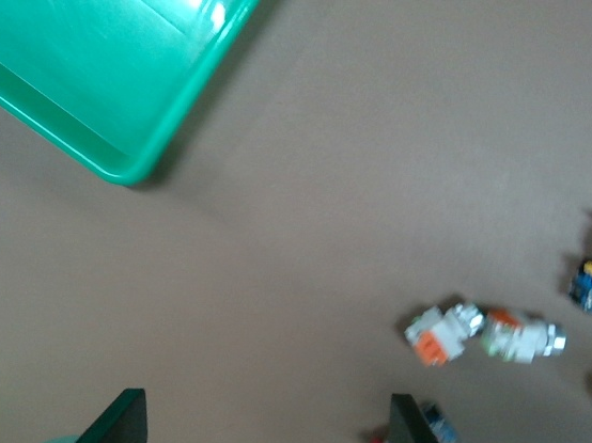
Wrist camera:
The green tray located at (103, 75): lateral and vertical shift needed to align the TCP, in millimeters? A rough figure will do.

Move the gripper 143 mm left and 195 mm up.

In the direction the gripper is pointing, how far off is the green tray, in millimeters? A rough figure will do.

180 mm along the approach axis.

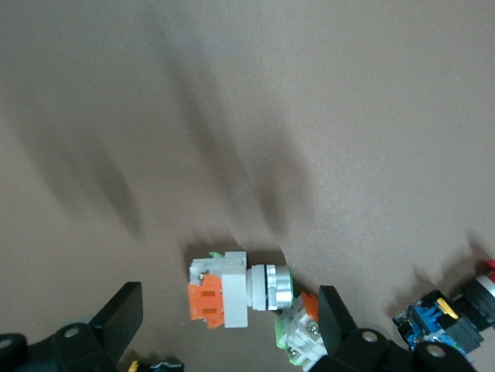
In the direction the gripper is pointing, how far off is the orange block located at (205, 296), in millimeters? A rough figure will do.

11 mm along the approach axis.

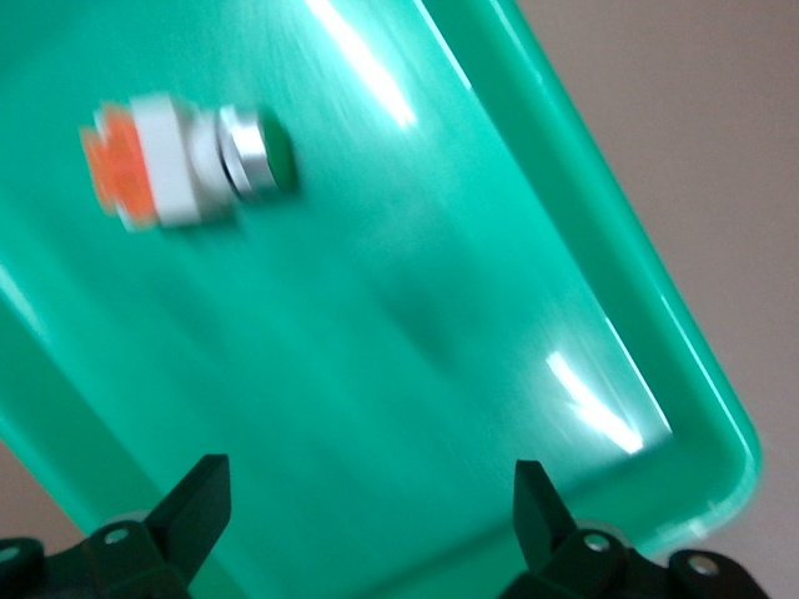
In the direction the gripper is pointing, how far off is the green tray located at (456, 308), in millimeters? A rough figure will do.

39 mm along the approach axis.

